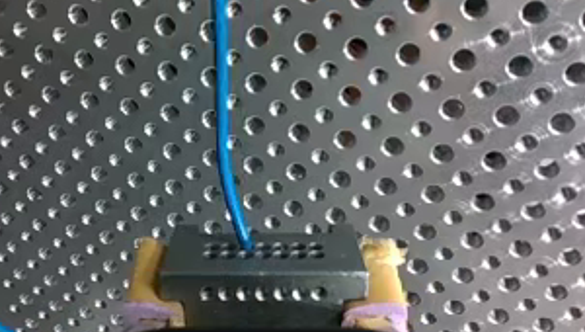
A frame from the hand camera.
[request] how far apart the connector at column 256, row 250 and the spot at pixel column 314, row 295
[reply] About 14 millimetres, straight-line.
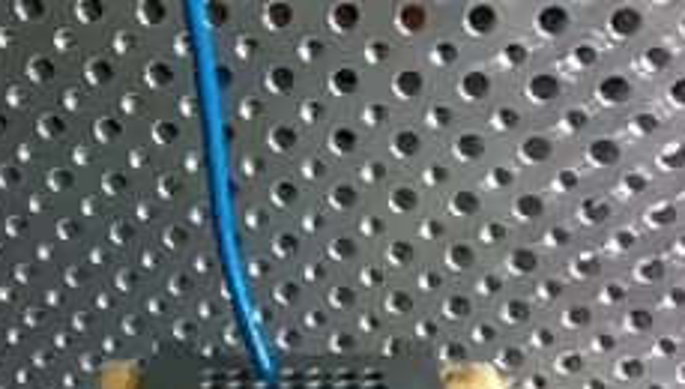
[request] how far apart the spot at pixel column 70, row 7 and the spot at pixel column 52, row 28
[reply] About 10 millimetres, straight-line.
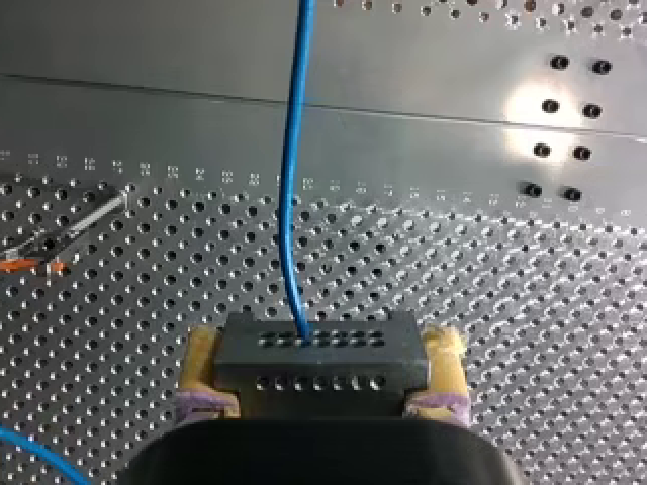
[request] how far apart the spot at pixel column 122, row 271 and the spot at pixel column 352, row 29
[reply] About 248 millimetres, straight-line.
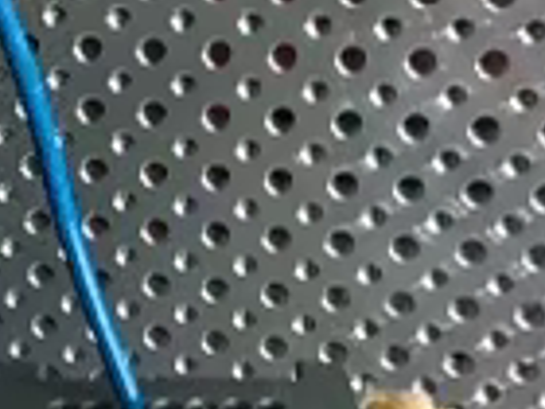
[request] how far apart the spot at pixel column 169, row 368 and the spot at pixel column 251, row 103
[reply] About 100 millimetres, straight-line.
